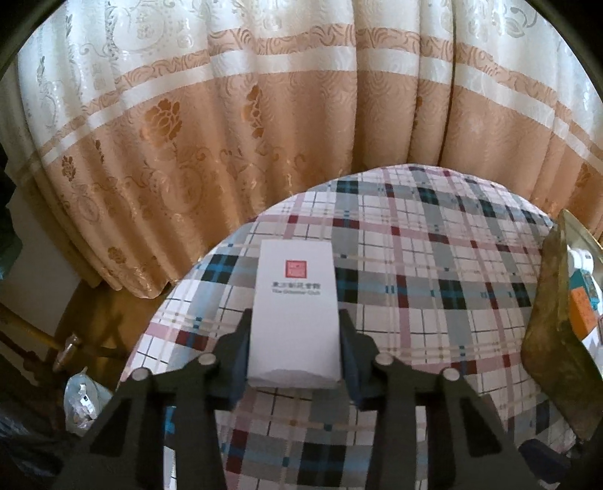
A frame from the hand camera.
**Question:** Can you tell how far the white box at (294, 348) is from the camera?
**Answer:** Approximately 9.3 centimetres.

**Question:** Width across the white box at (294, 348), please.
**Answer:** Approximately 3.9 centimetres.

